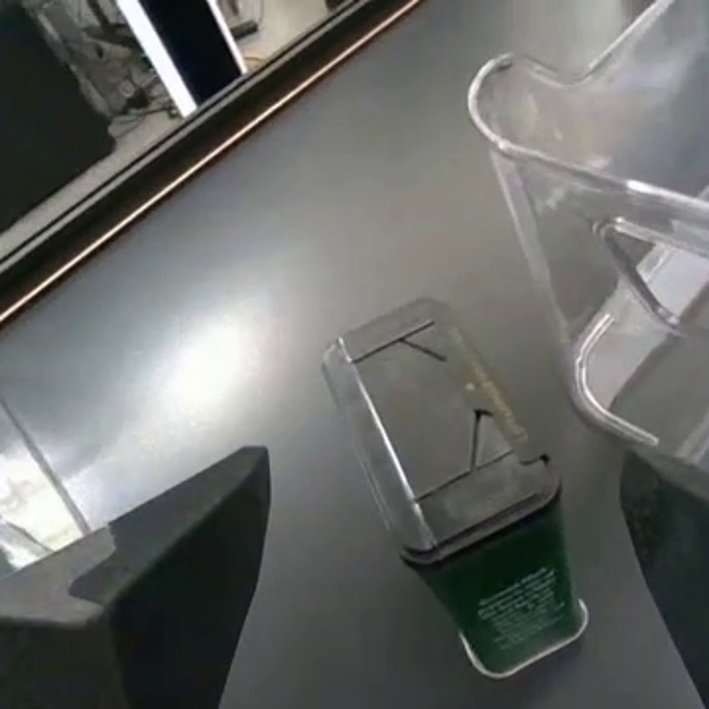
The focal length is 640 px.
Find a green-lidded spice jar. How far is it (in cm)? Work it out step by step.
Position in the image: (465, 485)
Edges: (388, 525), (534, 452)
Apparent span = sqrt((534 - 388)^2 + (525 - 452)^2) = 163 px
Physical span: about 2.9 cm
Distance = focal length * physical span / apparent span = 640 * 2.9 / 163 = 11.4 cm
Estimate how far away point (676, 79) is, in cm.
20.8
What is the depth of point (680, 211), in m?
0.105
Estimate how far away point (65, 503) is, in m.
0.249
